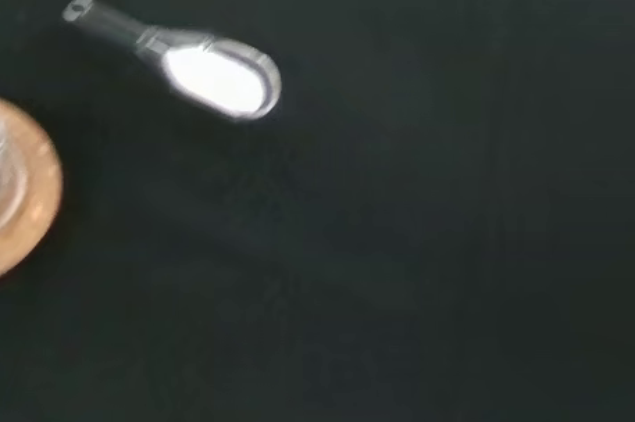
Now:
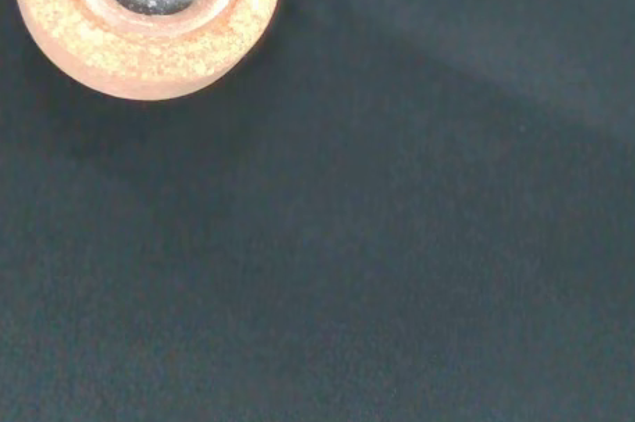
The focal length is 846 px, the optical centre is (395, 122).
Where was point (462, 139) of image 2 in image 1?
[218, 304]
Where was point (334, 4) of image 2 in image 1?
[112, 203]
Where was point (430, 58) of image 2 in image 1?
[192, 240]
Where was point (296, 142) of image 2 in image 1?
[75, 315]
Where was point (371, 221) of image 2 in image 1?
[138, 376]
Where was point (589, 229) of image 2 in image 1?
[325, 370]
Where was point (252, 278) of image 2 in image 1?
out of view
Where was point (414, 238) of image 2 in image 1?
[175, 387]
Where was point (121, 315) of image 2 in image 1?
out of view
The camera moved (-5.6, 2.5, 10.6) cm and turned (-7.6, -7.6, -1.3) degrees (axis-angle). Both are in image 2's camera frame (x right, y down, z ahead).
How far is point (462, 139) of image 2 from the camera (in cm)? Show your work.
In image 1: (218, 304)
Lens distortion: small
Without the rotation = (218, 304) rotated by (7.6, 7.6, 1.3) degrees = (332, 184)
Shift in x = 332 − 462 = -130 px
Pixels from centre = 332 − 395 = -63 px
Depth = (focal length × move right − pixels from centre × move ahead) ÷ shift = (846 × (-5.6) − (-63) × 10.6) ÷ (-130) = (-4737.6 − (-667.8)) ÷ (-130) = -4069.8 ÷ (-130) = 31.3 cm
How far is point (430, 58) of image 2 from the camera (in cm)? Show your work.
In image 1: (192, 240)
Lens distortion: small
Without the rotation = (192, 240) rotated by (7.6, 7.6, 1.3) degrees = (308, 122)
Shift in x = 308 − 430 = -122 px
Pixels from centre = 308 − 395 = -87 px
Depth = (focal length × move right − pixels from centre × move ahead) ÷ shift = (846 × (-5.6) − (-87) × 10.6) ÷ (-122) = (-4737.6 − (-922.2)) ÷ (-122) = -3815.4 ÷ (-122) = 31.3 cm
